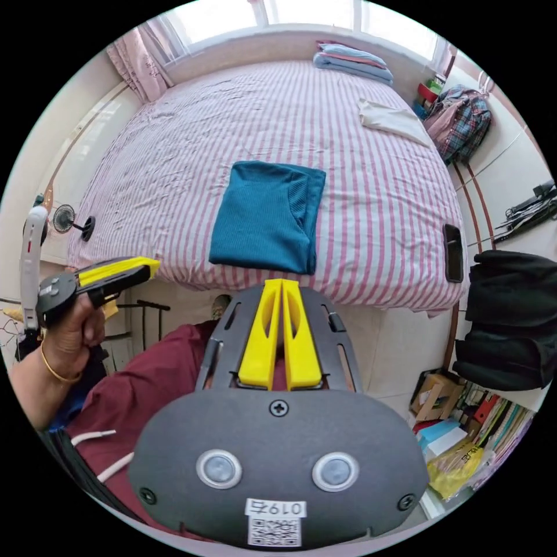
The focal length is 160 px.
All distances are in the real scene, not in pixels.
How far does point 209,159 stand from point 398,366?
1.672m

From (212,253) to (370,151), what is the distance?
0.669 meters

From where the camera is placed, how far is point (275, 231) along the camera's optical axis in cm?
41.8

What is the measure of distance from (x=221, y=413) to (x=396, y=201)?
2.028 ft

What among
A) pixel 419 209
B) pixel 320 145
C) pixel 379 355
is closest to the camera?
pixel 419 209

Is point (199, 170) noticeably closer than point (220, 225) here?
No

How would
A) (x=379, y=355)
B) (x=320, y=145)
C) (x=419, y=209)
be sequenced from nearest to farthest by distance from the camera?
1. (x=419, y=209)
2. (x=320, y=145)
3. (x=379, y=355)

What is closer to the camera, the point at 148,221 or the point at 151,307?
the point at 148,221

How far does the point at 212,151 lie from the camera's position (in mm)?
521

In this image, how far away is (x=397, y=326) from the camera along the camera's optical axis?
37.16 inches

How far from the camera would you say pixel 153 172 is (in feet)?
1.824

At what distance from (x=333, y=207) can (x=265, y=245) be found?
0.799 ft

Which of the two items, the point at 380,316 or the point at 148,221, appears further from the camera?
the point at 380,316

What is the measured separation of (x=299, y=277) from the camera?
1.456 feet

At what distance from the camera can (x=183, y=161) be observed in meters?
0.541

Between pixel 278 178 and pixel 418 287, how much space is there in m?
0.557

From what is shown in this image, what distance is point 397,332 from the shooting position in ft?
3.089

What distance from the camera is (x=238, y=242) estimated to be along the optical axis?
0.415 metres

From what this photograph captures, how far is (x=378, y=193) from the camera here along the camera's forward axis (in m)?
0.421

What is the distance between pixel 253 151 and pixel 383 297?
691 millimetres

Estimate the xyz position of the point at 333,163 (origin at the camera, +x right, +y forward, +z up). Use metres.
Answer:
(0.179, 0.456, 0.414)

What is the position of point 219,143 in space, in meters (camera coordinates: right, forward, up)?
(-0.272, 0.523, 0.612)

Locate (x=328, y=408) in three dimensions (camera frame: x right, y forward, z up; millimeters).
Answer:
(16, 45, -43)
